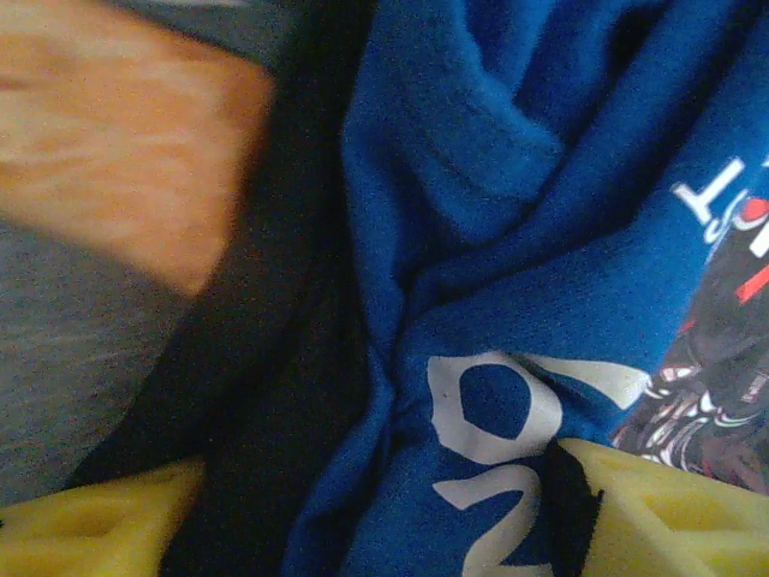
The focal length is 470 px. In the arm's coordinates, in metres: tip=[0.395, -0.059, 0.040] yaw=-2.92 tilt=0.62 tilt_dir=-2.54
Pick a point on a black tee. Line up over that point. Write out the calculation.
Black tee: pixel (278, 362)
Spot straight below the gripper: (384, 464)
Error right in the picture ≈ -0.017 m
Error up in the picture ≈ 0.022 m
Picture right, in the arm's axes = (cos(yaw), sin(yaw)) = (cos(-2.92), sin(-2.92)) = (-0.976, -0.220)
Picture up, in the arm's axes = (-sin(yaw), cos(yaw)) = (0.220, -0.976)
Move = error right · picture right + error up · picture up = -0.017 · (-0.976, -0.220) + 0.022 · (0.220, -0.976) = (0.021, -0.018) m
Target = tip + move = (0.395, -0.059) + (0.021, -0.018) = (0.416, -0.077) m
Distance to move = √(0.021² + (-0.018)²) = 0.028 m
Already lined up (within 0.02 m)? 0.028 ≥ 0.02, so no
